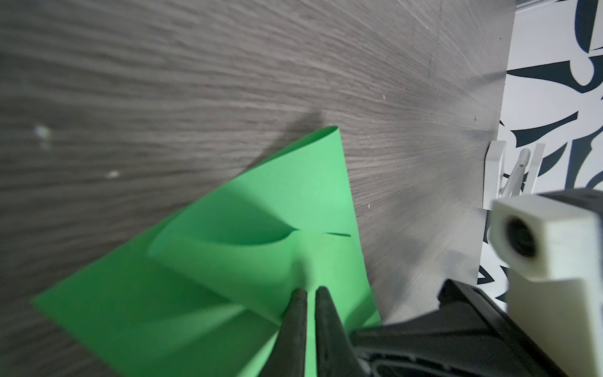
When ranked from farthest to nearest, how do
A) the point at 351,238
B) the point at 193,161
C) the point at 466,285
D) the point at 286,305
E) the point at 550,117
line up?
the point at 550,117 > the point at 466,285 > the point at 351,238 > the point at 286,305 > the point at 193,161

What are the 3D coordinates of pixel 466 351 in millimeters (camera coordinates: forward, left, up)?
(102, -77, -77)

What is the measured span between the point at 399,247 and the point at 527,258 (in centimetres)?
8.4

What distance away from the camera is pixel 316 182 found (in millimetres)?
89

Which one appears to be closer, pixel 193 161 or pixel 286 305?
pixel 193 161

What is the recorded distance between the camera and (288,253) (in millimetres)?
84

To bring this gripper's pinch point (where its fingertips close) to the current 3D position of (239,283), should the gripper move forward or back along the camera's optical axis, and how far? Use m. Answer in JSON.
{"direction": "back", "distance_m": 0.022}

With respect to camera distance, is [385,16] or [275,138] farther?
[385,16]

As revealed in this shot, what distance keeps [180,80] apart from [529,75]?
771mm

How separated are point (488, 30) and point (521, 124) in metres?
0.362

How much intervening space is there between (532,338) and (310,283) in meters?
0.123

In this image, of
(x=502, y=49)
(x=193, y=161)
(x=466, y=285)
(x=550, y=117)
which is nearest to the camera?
(x=193, y=161)

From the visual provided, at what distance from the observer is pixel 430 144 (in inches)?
7.73

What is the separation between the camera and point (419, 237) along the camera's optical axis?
20.7 cm

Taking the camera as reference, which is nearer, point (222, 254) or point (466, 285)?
point (222, 254)

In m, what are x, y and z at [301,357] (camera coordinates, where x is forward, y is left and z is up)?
(0.061, 0.002, -0.048)

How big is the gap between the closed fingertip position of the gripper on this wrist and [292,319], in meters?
0.023

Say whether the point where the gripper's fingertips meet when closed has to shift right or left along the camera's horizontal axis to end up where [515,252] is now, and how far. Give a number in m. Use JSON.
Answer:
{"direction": "right", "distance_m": 0.101}

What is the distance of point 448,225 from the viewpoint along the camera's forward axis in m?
0.284

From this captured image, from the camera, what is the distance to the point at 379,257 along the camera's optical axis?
0.497 ft

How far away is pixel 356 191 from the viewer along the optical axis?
0.394ft

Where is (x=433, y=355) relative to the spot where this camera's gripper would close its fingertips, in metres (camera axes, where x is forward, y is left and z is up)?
(0.007, -0.061, -0.028)

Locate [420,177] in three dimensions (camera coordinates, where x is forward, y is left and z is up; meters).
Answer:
(0.187, -0.099, 0.002)

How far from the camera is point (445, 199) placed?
25.7 centimetres

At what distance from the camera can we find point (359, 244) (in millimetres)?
120

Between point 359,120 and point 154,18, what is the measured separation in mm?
91

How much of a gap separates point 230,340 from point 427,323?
10.3cm
